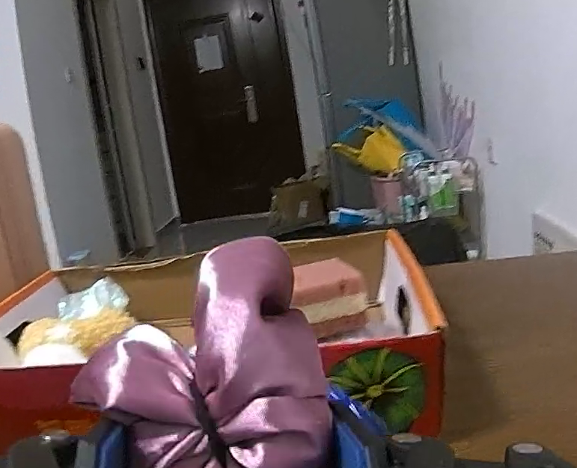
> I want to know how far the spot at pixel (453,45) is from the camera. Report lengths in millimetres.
Around 2071 mm.
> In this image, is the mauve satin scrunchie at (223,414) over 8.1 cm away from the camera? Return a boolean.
true
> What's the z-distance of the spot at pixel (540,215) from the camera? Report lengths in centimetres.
About 138.1 cm from the camera.
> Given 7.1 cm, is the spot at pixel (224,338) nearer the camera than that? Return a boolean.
false
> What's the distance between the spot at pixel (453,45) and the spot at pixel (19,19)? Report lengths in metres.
Estimated: 2.118 m.
